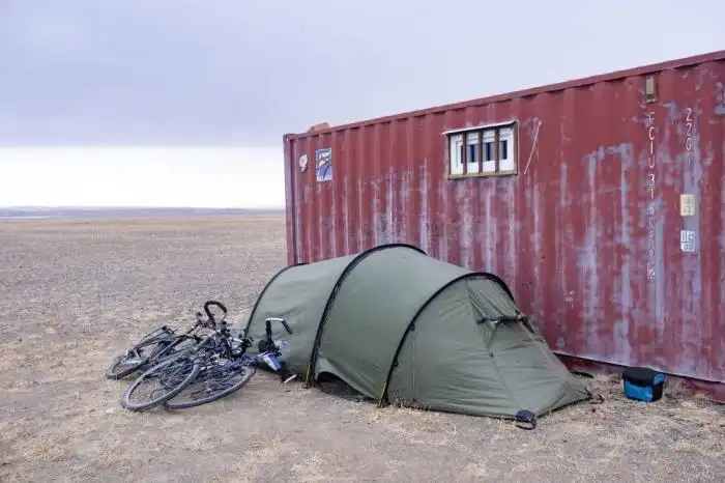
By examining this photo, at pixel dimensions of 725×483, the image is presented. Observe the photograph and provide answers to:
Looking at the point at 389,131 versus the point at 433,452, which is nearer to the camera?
the point at 433,452

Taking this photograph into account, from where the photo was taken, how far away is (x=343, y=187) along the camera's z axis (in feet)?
32.4

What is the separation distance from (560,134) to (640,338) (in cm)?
229

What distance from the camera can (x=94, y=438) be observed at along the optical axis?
18.0 feet

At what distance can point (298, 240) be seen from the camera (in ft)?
36.0

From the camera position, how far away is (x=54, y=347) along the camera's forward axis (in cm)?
902

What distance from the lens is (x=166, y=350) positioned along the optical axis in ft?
23.7

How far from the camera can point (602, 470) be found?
468 centimetres

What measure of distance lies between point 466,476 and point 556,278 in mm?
3258

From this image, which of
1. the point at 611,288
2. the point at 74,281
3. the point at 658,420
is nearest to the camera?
the point at 658,420

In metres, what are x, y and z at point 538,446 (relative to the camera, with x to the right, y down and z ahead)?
(1.37, 1.60, 5.11)

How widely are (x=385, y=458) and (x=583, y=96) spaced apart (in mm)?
4285

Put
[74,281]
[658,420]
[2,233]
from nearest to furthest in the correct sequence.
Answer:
1. [658,420]
2. [74,281]
3. [2,233]

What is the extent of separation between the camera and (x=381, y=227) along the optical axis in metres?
9.35

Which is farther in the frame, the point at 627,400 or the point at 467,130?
the point at 467,130

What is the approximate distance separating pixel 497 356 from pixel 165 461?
302 centimetres

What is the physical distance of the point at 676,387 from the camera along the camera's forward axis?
634 centimetres

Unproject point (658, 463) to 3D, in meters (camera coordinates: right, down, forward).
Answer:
(2.15, 1.62, 4.77)

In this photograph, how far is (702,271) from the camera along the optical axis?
6.11 meters

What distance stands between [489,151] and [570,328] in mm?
2271

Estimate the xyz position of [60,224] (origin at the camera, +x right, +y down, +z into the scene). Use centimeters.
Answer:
(-2529, -143, 5488)

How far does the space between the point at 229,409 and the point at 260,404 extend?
316 millimetres
